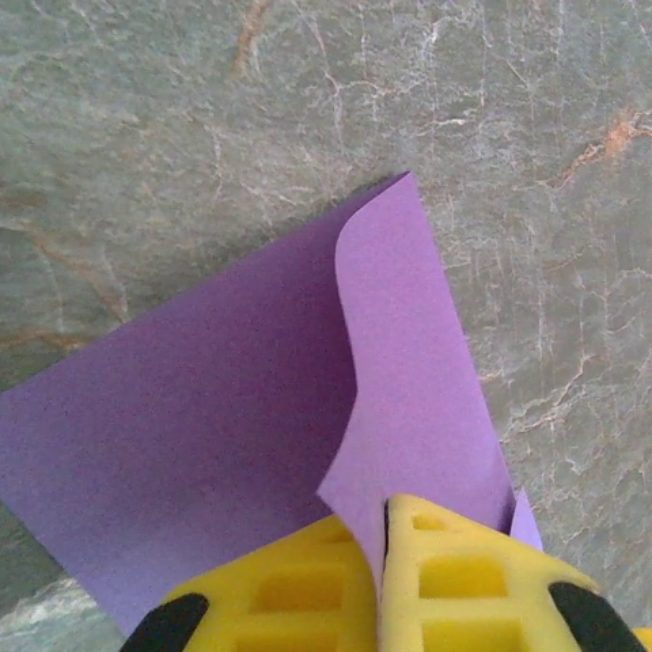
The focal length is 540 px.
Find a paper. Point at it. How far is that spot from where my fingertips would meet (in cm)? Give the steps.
Where the fingertips would meet: pixel (394, 525), depth: about 9.4 cm
Paper: pixel (174, 447), depth: about 9.5 cm
Ahead = object depth - fingertip depth = 9.5 - 9.4 = 0.1 cm
Right of the fingertips: about -3.9 cm
Down from the fingertips: about -1.3 cm
Straight-line distance = sqrt(ahead^2 + right^2 + down^2) = sqrt(0.1^2 + (-3.9)^2 + (-1.3)^2) = 4.1 cm
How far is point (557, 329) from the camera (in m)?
0.165
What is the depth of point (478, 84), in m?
0.130
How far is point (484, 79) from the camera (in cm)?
13.1
